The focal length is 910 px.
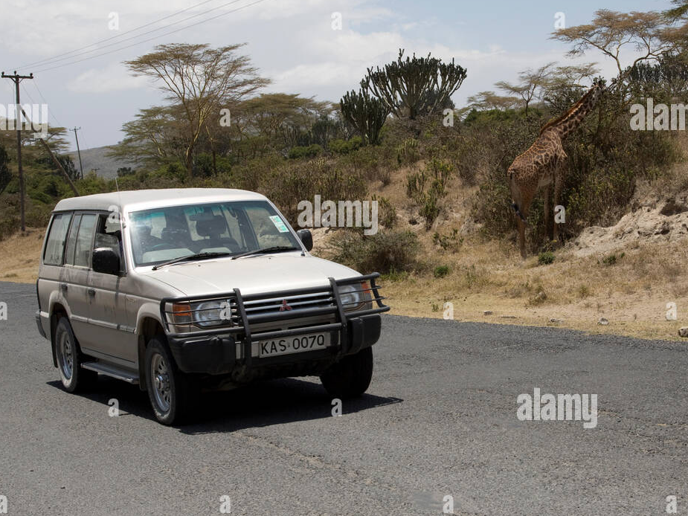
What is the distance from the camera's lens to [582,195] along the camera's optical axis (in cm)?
2148

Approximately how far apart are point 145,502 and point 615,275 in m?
13.4

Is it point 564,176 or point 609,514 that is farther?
point 564,176

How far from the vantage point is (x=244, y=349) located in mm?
6943

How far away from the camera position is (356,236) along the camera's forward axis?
79.0 feet

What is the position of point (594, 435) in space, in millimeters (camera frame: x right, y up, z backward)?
(1769, -1252, -6430)

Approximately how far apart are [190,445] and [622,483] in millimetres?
3051

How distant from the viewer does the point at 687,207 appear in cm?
1918

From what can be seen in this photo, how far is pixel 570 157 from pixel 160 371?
16611mm

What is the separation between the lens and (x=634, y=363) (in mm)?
9187

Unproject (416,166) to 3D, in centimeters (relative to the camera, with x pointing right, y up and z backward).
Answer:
(256, 324, -3221)

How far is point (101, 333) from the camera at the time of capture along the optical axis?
837 cm

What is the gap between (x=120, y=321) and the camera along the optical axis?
7.91 m

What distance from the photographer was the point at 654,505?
4864mm

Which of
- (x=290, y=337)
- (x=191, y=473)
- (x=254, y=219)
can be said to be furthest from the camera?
(x=254, y=219)

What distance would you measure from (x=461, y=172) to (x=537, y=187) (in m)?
7.78

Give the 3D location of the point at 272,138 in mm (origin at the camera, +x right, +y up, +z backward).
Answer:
(-5747, 9612, -72940)

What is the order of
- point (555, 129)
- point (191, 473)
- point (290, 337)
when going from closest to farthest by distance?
1. point (191, 473)
2. point (290, 337)
3. point (555, 129)

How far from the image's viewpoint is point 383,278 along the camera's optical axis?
71.4 ft

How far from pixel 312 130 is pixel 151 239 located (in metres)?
62.9

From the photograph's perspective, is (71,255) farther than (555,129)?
No

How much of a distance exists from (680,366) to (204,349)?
4845 mm

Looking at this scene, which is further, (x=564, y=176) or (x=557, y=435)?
(x=564, y=176)
